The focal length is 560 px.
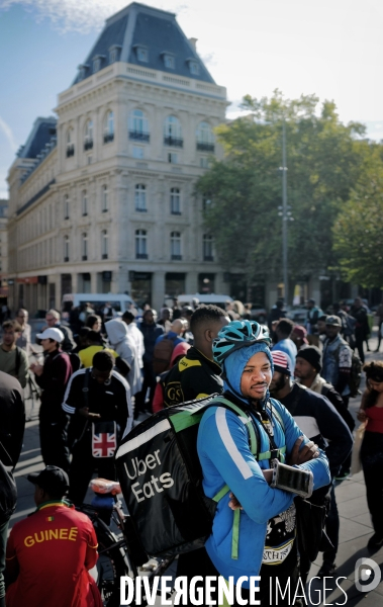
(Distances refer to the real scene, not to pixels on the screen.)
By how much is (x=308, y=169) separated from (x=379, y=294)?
77.7 feet

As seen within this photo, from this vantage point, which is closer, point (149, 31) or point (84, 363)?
point (84, 363)

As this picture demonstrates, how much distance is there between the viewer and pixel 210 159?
41.1 metres

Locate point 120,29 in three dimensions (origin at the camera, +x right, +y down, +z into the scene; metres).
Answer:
(-5.45, -21.06, 43.47)

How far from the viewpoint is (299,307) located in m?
35.2

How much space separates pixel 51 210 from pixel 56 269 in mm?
7549

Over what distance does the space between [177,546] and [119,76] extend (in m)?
40.6

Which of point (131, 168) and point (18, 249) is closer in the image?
point (131, 168)

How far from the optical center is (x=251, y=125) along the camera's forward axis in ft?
118

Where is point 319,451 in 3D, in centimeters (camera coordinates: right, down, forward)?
(56, 64, 244)

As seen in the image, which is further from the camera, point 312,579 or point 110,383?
point 110,383

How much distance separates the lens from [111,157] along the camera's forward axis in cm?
4034

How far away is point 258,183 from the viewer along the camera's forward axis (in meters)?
35.1

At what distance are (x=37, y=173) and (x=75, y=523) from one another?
62541 millimetres

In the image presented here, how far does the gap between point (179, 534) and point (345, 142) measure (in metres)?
34.3

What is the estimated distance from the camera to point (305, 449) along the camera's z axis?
239cm

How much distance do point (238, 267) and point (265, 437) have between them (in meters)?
42.6

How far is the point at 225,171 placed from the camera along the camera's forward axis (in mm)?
37938

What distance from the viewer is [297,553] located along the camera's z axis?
8.14 feet

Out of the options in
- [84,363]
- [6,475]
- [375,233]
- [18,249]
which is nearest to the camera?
[6,475]

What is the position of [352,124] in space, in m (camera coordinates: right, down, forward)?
(9.88, -10.97, 34.69)

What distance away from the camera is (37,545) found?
288cm

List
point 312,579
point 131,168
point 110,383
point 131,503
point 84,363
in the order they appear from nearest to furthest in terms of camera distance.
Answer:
1. point 131,503
2. point 312,579
3. point 110,383
4. point 84,363
5. point 131,168
